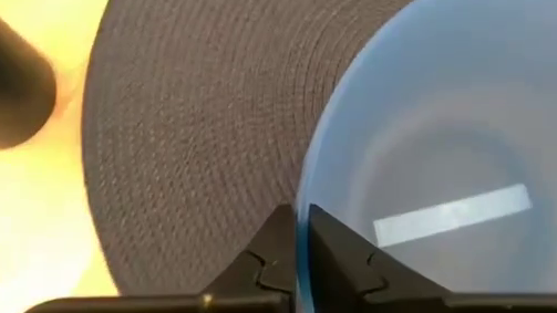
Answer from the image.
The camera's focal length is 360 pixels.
Work out how far the spot at (32, 85) is from the camera's viewpoint. (in mm) Just the number. 157
Estimate depth: the spot at (281, 154). (in mm) Just the number. 182
For the spot at (202, 206) and the spot at (377, 270), whose distance to the camera is larger? spot at (202, 206)
Find the real distance, not the image one, between the spot at (202, 206) and the spot at (431, 154). (in mm) Just the number. 111
What's the distance from my viewpoint to the spot at (239, 222)? (in mm) Just the number. 175
Where along the depth axis is the spot at (431, 154), counting from the camera? (in mm) Just the number. 169
In this picture, how far from the camera is the spot at (540, 304)? (in mm) Just the number. 36
Distance between the spot at (281, 154) and the spot at (377, 270) please
(in mm) Just the number. 119
